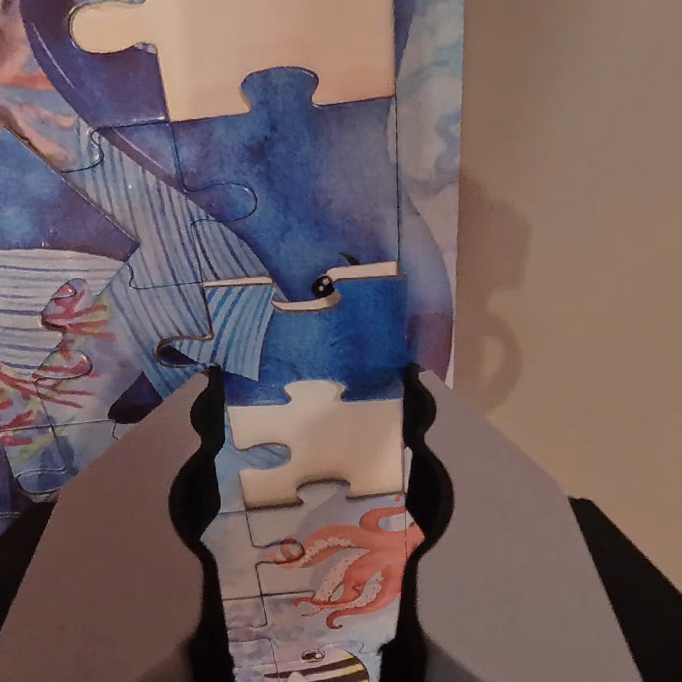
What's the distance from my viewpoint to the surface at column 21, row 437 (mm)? 157 mm
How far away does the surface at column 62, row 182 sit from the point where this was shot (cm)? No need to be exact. 13 cm
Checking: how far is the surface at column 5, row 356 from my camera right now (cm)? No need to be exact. 15 cm
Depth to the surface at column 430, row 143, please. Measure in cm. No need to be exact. 14 cm
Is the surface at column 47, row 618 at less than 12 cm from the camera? Yep
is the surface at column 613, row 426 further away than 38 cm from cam Nope
